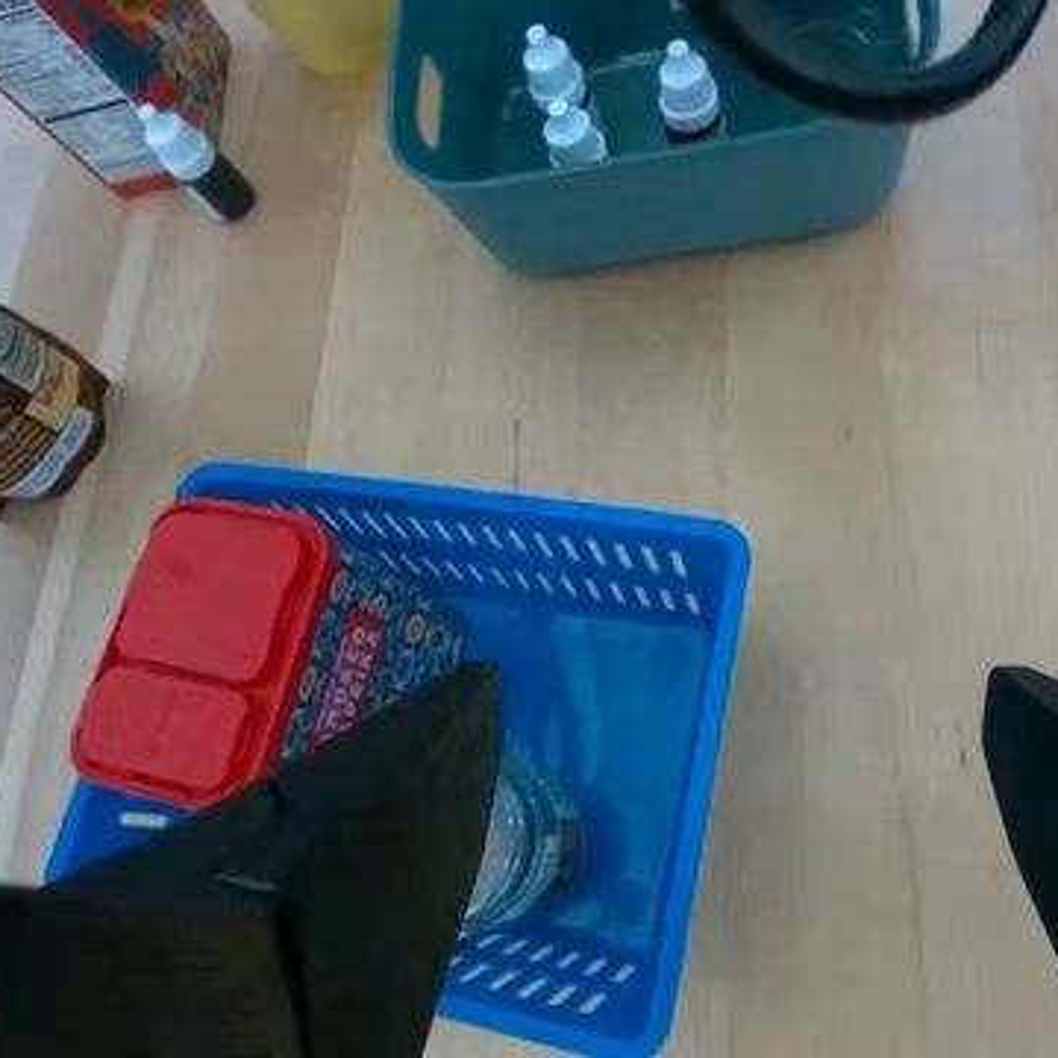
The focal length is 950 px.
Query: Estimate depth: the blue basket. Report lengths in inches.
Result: About 10.1 inches
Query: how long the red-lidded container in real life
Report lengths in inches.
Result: About 2.5 inches
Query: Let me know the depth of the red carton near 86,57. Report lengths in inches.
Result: About 12.2 inches
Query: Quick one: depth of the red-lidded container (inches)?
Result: About 7.7 inches
